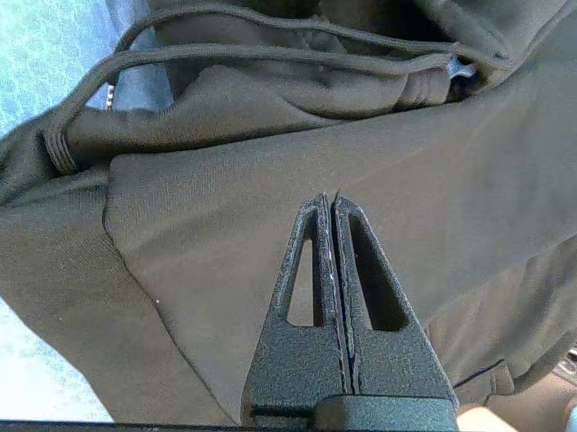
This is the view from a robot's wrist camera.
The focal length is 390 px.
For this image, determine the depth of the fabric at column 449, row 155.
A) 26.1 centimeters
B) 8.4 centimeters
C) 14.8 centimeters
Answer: A) 26.1 centimeters
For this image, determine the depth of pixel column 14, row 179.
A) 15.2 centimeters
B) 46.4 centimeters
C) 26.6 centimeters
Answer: A) 15.2 centimeters
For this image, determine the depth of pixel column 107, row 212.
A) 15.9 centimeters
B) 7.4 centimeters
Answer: A) 15.9 centimeters
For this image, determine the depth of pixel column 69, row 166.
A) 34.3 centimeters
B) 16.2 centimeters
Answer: B) 16.2 centimeters
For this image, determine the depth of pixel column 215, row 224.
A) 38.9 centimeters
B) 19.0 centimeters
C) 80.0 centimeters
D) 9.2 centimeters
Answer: B) 19.0 centimeters
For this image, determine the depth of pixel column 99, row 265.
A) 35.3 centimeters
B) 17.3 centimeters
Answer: B) 17.3 centimeters
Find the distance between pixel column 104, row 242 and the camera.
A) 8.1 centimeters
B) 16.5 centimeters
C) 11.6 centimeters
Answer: B) 16.5 centimeters
